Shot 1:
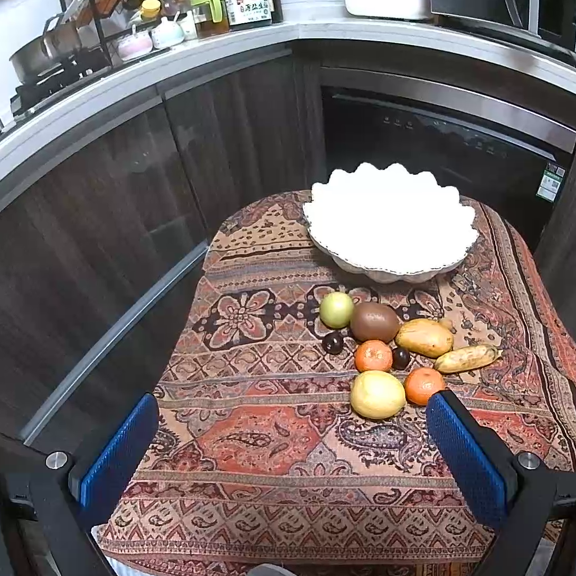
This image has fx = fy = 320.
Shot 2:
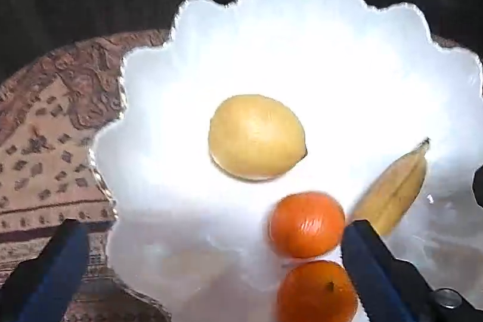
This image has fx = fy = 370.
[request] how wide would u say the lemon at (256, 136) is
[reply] 6.2cm
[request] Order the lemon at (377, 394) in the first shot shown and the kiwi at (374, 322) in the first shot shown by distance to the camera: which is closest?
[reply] the lemon
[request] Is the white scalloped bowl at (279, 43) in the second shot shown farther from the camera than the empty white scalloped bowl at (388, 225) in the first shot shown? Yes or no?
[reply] no
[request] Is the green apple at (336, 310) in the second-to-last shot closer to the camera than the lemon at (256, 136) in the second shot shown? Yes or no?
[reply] no
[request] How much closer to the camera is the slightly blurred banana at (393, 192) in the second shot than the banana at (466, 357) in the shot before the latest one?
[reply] 14.3cm
